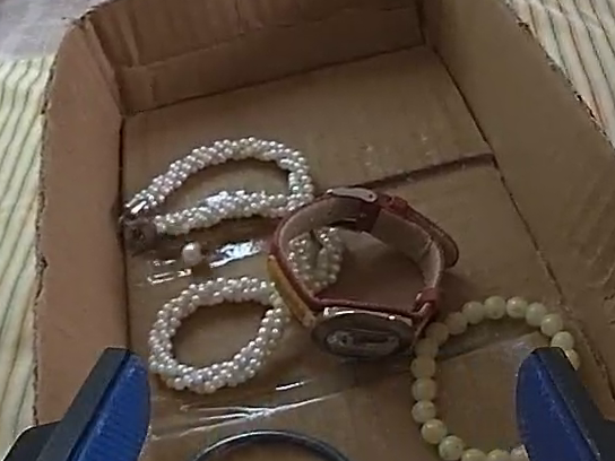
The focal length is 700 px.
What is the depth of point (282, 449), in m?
0.205
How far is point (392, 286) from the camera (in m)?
0.243
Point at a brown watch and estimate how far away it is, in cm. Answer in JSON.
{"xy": [349, 327], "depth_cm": 21.2}
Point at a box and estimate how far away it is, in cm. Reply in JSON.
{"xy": [381, 57], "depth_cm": 32.4}
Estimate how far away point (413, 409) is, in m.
0.204
